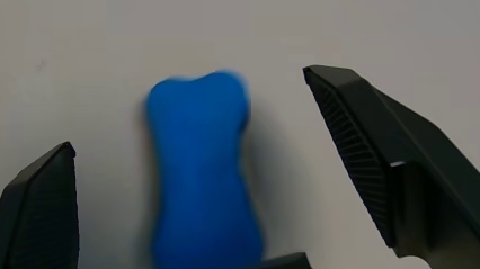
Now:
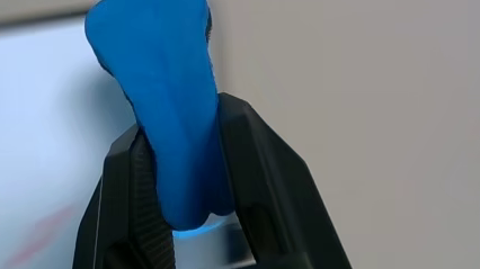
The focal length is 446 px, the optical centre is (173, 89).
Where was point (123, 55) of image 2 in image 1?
moved
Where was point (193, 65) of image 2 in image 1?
moved
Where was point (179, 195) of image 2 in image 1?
moved
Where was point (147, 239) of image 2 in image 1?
on the gripper
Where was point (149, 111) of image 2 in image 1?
moved
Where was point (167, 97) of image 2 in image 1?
moved
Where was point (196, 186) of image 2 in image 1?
moved
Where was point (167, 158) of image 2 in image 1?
moved
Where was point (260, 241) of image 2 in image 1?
on the gripper
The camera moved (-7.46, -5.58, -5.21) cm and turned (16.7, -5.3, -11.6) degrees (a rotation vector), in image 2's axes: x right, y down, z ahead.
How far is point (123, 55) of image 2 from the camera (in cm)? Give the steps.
Match in image 1: it moved, so can't triangulate
Depth by eye ≈ 12.5 cm
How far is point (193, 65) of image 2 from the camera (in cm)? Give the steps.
Match in image 1: it moved, so can't triangulate
Depth by eye ≈ 12.4 cm
